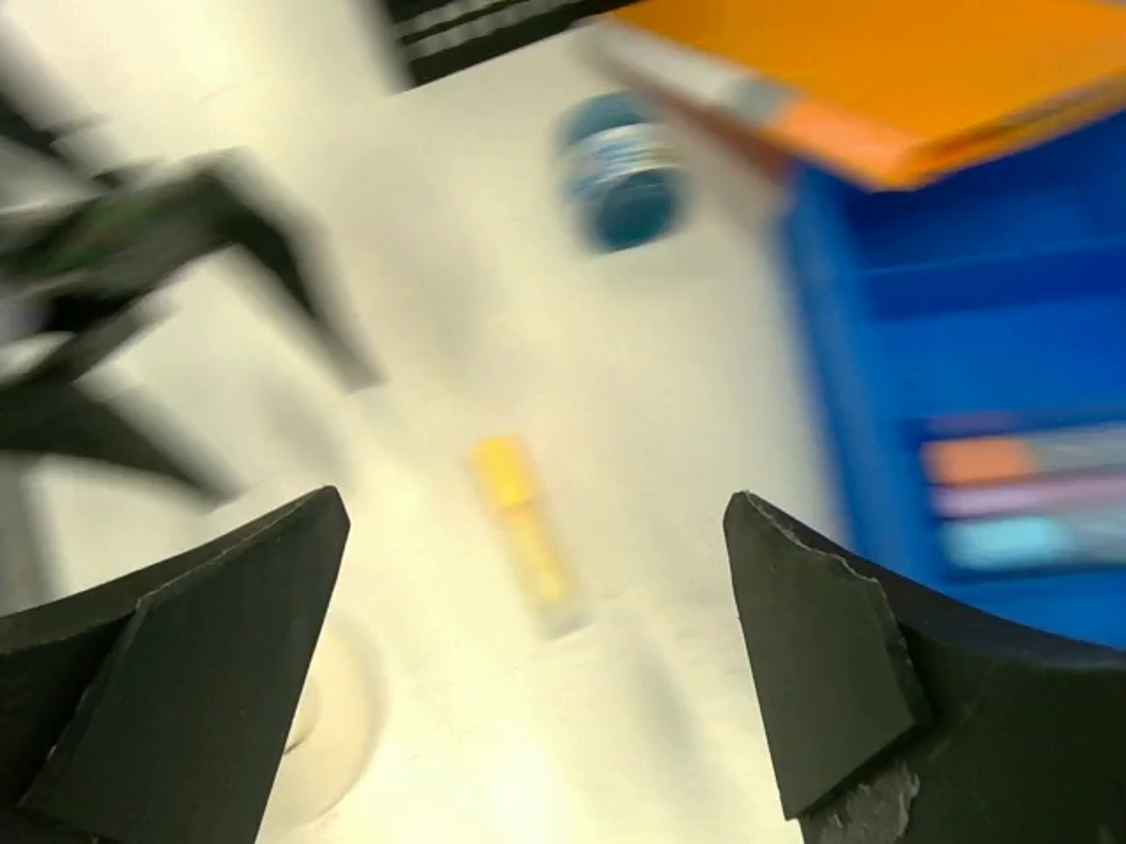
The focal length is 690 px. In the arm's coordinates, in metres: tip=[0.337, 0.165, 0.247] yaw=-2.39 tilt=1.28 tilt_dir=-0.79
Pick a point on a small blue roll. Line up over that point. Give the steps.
Small blue roll: at (616, 167)
Going straight down, the gripper lands at: (592, 633)
Gap right in the image ≈ 0.019 m
Gap up in the image ≈ 0.256 m
Image right, in the arm's axes = (cos(yaw), sin(yaw)) = (cos(-2.39), sin(-2.39)) = (-0.731, -0.683)
Image up, in the arm's axes = (-sin(yaw), cos(yaw)) = (0.683, -0.731)
Move = gap right × image right + gap up × image up = 0.019 × (-0.731, -0.683) + 0.256 × (0.683, -0.731) = (0.161, -0.200) m
New position = tip + move = (0.337, 0.165) + (0.161, -0.200) = (0.498, -0.035) m
Length of the move = √(0.161² + (-0.200)²) = 0.257 m
Lined up before moving (within 0.02 m)? 0.257 ≥ 0.02, so no
